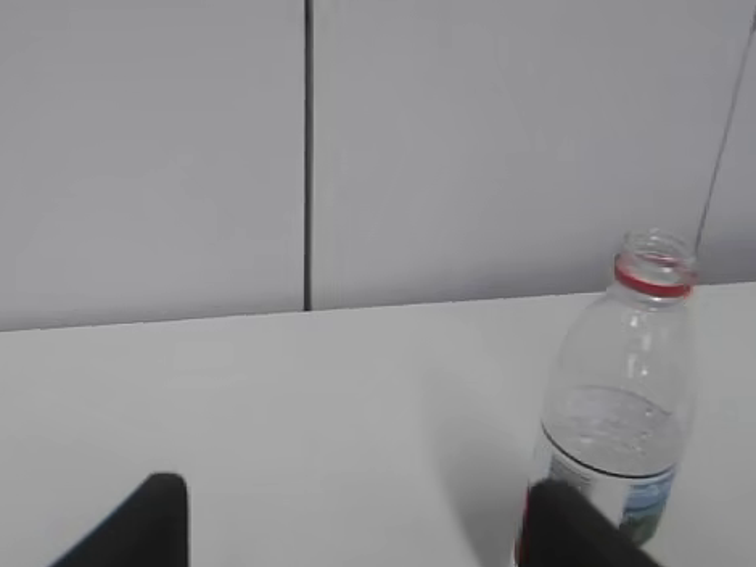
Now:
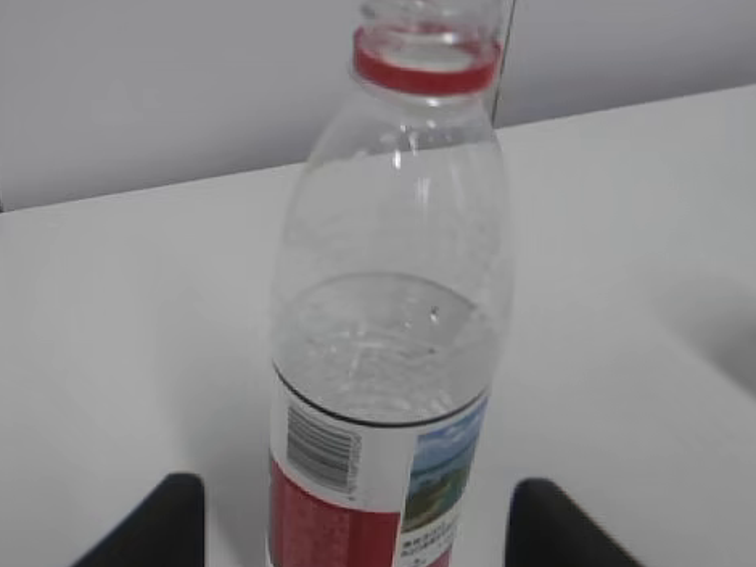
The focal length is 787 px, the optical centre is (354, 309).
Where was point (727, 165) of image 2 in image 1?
out of view
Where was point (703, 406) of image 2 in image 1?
out of view
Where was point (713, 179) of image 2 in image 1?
out of view
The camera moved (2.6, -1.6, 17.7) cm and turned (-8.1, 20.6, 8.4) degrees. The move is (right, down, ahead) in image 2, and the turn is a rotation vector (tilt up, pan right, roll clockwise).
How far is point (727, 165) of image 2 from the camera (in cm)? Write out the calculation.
In image 1: out of view, so can't triangulate
Estimated depth ~ 58.4 cm
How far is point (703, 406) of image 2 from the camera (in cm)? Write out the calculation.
In image 1: out of view, so can't triangulate
Estimated depth ~ 36.2 cm
